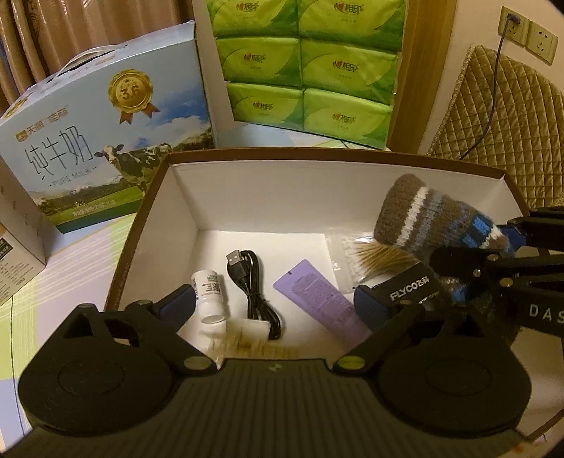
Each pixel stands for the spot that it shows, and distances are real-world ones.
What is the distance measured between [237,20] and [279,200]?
0.26 meters

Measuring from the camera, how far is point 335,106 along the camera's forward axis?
1.141ft

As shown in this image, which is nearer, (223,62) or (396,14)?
(396,14)

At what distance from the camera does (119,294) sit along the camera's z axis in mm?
143

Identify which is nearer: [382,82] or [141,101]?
[141,101]

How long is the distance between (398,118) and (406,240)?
2.079 feet

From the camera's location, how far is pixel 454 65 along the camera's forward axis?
1.703 feet

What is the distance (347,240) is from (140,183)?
254 millimetres

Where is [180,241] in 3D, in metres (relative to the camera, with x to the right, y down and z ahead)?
(-0.093, 0.017, 0.246)

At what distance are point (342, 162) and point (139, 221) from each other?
166mm

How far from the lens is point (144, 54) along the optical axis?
17.9 cm

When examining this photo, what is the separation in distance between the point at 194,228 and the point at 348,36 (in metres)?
0.30

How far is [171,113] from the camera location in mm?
235

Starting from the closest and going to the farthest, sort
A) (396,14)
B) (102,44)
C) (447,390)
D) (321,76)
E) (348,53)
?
1. (447,390)
2. (396,14)
3. (348,53)
4. (321,76)
5. (102,44)

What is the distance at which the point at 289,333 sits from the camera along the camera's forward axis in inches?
9.02

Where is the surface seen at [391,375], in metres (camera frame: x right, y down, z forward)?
(0.028, 0.037, 0.052)

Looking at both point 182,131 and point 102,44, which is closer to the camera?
point 182,131

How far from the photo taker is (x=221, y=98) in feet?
1.35

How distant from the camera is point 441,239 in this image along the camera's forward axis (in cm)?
13.3

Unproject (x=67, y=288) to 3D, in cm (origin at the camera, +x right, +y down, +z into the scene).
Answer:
(-26.9, 8.2, 25.6)

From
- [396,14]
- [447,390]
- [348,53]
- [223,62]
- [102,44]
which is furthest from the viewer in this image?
[102,44]

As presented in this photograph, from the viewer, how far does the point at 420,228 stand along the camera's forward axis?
0.450 ft

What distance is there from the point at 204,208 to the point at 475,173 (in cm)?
28.0
